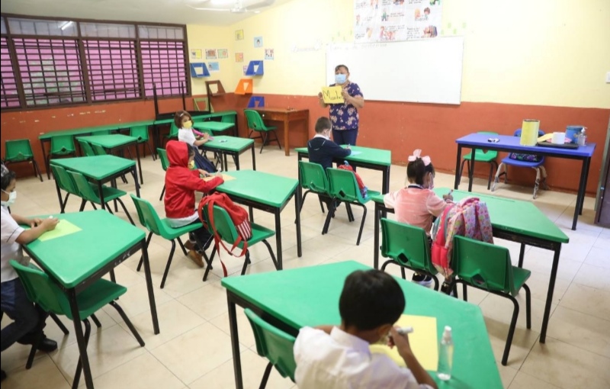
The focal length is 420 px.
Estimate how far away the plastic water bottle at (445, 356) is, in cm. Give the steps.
Edges: (448, 325), (444, 380)
True span ≈ 17.4 cm
Apparent span = √((448 − 444)² + (380 − 325)²) = 55 px
Depth = focal length × true span ÷ apparent span = 420 × 17.4 ÷ 55 = 132.9 cm
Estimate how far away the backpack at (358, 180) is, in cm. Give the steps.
Edges: (339, 164), (366, 196)
True span ≈ 39.1 cm
Apparent span = √((366 − 339)² + (196 − 164)²) = 42 px
Depth = focal length × true span ÷ apparent span = 420 × 39.1 ÷ 42 = 391.0 cm
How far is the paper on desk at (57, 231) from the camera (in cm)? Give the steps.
Edges: (37, 239), (79, 227)
True span ≈ 24.7 cm
Apparent span = √((79 − 37)² + (239 − 227)²) = 44 px
Depth = focal length × true span ÷ apparent span = 420 × 24.7 ÷ 44 = 235.8 cm
